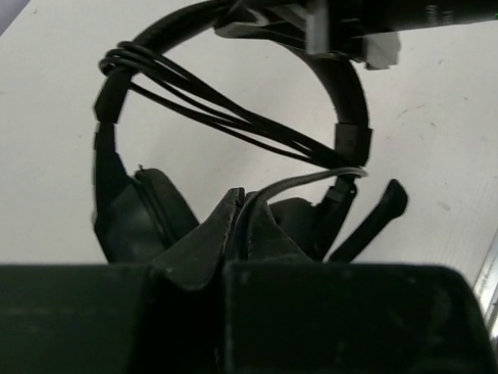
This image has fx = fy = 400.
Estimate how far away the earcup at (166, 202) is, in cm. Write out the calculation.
Actual size ≈ 1.9 cm
Edges: (149, 211), (181, 195)
Size in pixels = √((181 − 149)² + (211 − 195)²) = 36 px
Depth = focal length × actual size ÷ size in pixels = 400 × 1.9 ÷ 36 = 21.1 cm
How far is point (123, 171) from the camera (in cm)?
19.6
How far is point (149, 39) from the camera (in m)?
0.189
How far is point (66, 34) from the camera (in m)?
0.570
